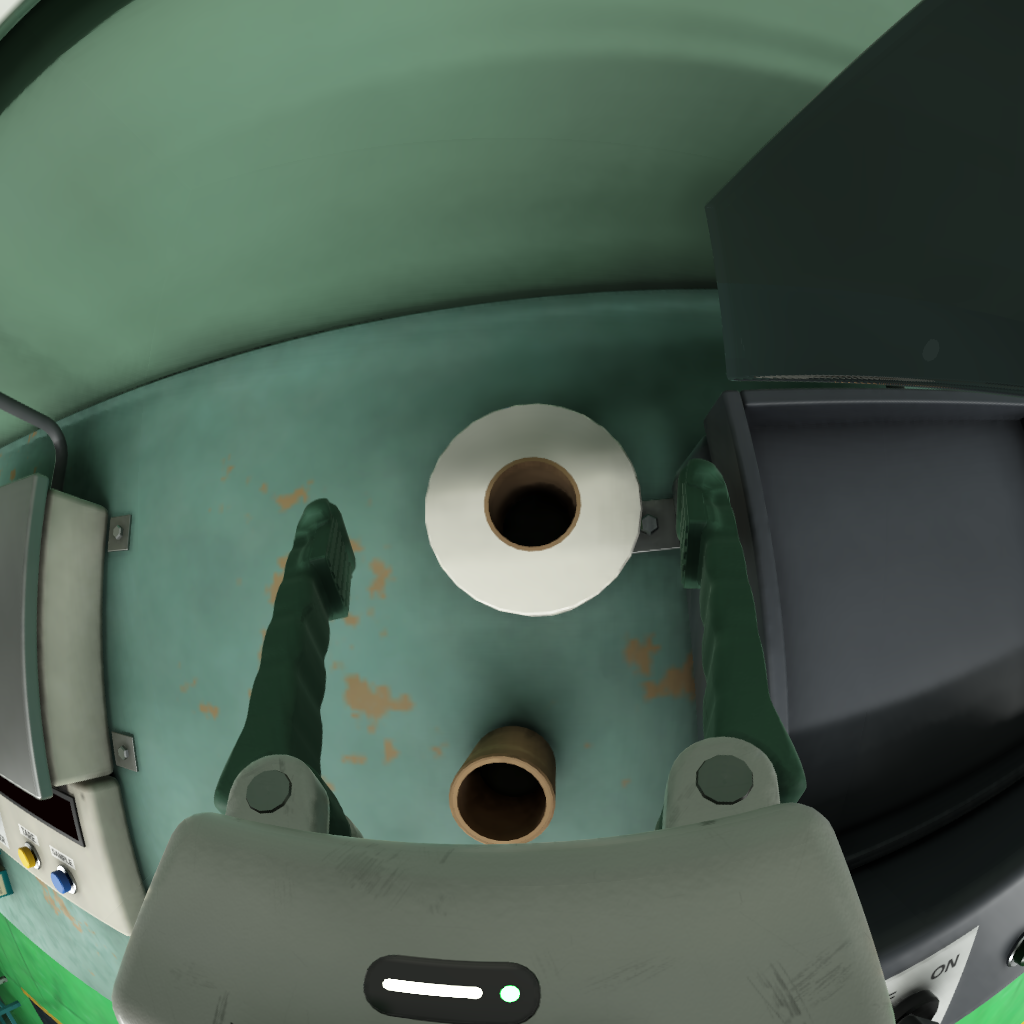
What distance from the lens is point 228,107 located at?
13.7 cm

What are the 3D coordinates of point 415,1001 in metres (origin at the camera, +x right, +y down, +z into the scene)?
(-0.010, 0.051, 0.030)

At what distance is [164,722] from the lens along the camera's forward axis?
0.865ft

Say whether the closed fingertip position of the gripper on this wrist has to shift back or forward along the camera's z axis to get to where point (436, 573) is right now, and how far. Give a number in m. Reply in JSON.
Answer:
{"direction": "forward", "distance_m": 0.095}

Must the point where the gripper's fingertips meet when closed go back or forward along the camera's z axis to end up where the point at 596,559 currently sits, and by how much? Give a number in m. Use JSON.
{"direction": "forward", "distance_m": 0.029}

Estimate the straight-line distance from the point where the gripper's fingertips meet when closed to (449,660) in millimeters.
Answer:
122

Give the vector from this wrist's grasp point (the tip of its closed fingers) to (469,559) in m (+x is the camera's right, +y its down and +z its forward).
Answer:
(-0.018, 0.020, 0.034)

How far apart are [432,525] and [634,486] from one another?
0.307 feet

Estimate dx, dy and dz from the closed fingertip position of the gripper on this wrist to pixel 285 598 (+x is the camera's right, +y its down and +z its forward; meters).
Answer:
(-0.064, 0.023, -0.052)

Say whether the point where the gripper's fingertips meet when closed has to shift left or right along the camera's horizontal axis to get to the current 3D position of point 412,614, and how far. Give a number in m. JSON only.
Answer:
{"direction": "left", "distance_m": 0.056}

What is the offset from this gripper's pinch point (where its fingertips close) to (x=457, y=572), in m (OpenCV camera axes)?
(-0.023, 0.026, 0.033)

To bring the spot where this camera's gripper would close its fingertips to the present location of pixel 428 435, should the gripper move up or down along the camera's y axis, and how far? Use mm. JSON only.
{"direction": "up", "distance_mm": 49}

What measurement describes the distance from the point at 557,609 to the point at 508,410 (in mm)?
96

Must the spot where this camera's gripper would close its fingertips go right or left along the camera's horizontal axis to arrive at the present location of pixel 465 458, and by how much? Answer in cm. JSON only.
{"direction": "left", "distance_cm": 2.1}

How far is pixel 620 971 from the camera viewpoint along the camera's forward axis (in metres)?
0.032

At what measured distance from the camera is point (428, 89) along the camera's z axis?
15.5 cm

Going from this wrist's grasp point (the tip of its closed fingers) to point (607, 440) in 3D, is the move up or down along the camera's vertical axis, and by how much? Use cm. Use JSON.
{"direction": "up", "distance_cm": 3.5}

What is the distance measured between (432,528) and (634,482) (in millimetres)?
94

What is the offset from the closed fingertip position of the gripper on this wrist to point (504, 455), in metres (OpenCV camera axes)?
(-0.002, -0.028, 0.043)

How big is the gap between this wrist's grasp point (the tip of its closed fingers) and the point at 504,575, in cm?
4.1
